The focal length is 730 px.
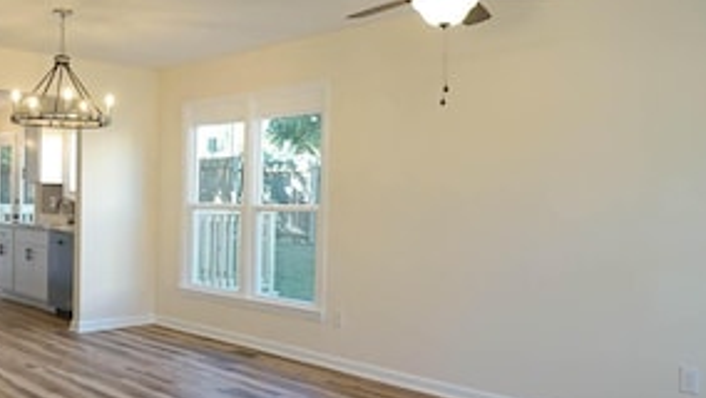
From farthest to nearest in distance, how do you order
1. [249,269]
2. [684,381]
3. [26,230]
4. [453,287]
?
[26,230]
[249,269]
[453,287]
[684,381]

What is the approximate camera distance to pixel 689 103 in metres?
3.99

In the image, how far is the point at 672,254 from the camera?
4033 millimetres

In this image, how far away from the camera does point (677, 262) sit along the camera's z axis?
13.2 feet

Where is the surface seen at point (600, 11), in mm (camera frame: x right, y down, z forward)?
(1274, -998, 4259)

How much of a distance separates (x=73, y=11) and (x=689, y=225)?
3.79 meters

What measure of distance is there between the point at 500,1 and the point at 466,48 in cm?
36

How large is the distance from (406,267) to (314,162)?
116 cm

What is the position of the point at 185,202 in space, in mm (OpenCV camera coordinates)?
(-1582, 36, 6637)

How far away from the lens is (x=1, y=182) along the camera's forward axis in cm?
910

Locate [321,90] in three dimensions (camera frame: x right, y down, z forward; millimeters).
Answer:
(-268, -806, 5549)

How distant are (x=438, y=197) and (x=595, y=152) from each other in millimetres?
994

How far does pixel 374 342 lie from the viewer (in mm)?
5178

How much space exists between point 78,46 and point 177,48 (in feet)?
2.67

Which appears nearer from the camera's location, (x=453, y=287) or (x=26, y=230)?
(x=453, y=287)

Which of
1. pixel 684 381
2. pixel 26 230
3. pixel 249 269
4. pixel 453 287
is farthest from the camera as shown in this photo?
pixel 26 230

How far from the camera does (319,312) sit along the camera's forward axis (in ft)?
18.1

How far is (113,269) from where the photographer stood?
21.5 ft

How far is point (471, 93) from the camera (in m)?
4.74

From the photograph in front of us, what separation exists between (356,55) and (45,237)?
4.02 meters

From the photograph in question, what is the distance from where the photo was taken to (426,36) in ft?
16.2

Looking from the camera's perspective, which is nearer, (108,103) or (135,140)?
(108,103)

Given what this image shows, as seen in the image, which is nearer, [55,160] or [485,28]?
[485,28]
